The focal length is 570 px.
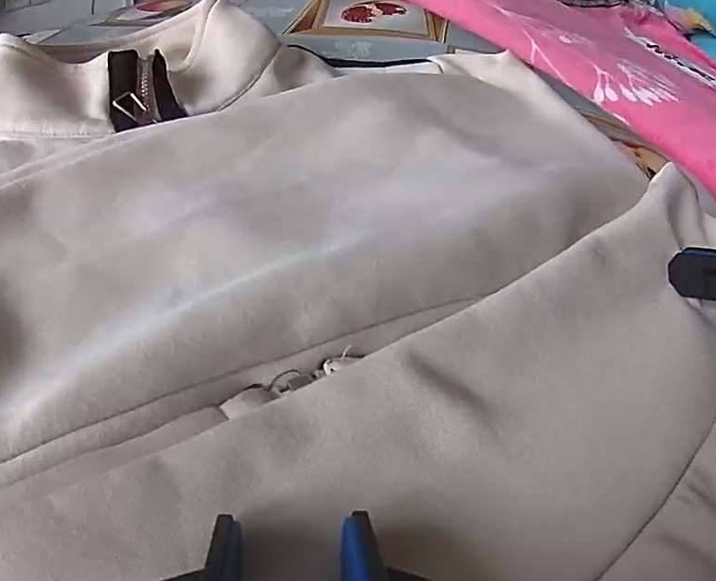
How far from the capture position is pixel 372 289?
16.9cm

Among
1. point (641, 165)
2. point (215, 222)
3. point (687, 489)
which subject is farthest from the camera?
point (641, 165)

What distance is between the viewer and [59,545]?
0.328ft

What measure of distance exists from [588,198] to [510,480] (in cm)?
15.0

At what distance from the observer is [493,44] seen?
448 millimetres

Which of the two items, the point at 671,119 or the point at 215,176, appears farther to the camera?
the point at 671,119

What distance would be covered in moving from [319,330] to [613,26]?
816 mm

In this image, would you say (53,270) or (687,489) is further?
(53,270)

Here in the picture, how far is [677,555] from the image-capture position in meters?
0.12

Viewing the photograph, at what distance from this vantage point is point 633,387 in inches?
6.54

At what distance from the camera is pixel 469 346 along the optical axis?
0.17 m

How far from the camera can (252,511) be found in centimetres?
11.7

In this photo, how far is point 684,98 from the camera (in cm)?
42.9

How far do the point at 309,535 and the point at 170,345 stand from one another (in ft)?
0.20

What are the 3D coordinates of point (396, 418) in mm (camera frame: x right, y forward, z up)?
(10, 142, -32)

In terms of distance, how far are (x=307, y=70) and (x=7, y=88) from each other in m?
0.17

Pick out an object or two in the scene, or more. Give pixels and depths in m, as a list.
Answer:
- large cream zip-collar jacket (191, 259): 0.188 m

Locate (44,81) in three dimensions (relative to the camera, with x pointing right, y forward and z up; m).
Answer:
(-0.166, 0.267, 0.125)
